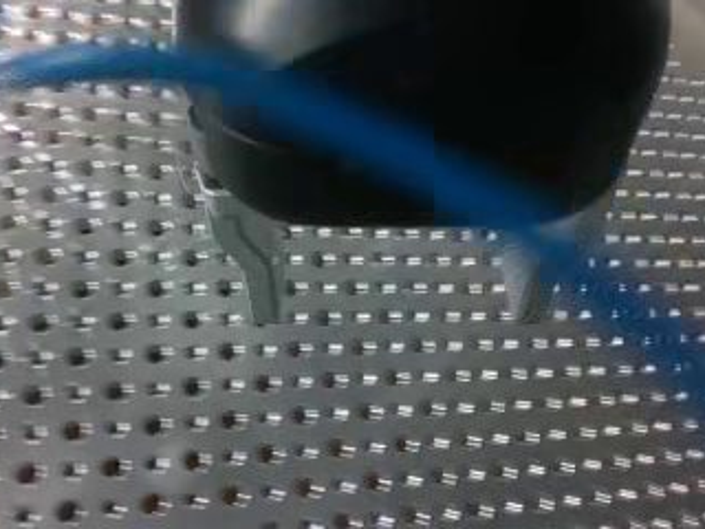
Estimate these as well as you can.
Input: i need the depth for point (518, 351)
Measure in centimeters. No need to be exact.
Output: Approximately 31 centimeters.
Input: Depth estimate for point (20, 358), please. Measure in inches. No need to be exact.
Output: Approximately 10 inches.
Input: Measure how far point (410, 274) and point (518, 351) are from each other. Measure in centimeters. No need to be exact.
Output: About 6 centimeters apart.
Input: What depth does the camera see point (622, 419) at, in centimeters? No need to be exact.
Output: About 31 centimeters from the camera.
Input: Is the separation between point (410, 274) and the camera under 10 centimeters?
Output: Nope.
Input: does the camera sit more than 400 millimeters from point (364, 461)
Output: Nope.
